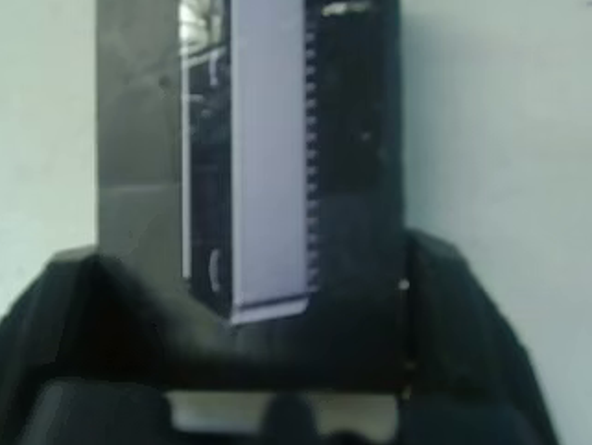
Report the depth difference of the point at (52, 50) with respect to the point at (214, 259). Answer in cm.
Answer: 6.6
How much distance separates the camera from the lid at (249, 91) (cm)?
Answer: 9.5
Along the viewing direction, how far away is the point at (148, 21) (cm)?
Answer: 9.9
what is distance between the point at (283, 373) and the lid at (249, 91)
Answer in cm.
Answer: 4.8
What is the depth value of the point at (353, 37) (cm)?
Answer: 9.6
